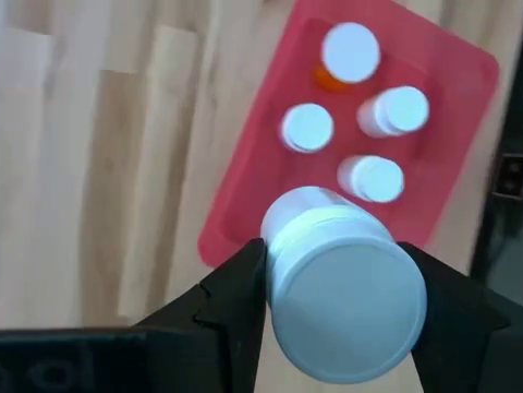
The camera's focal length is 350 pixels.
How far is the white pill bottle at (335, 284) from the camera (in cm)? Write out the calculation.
Actual size: about 3.6 cm
Opposite edges: (268, 291), (422, 276)
Apparent size = sqrt((422 - 268)^2 + (291 - 276)^2) = 155 px
Depth = focal length * actual size / apparent size = 350 * 3.6 / 155 = 8.1 cm
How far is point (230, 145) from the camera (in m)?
0.340
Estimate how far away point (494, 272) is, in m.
0.387
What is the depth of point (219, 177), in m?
0.342
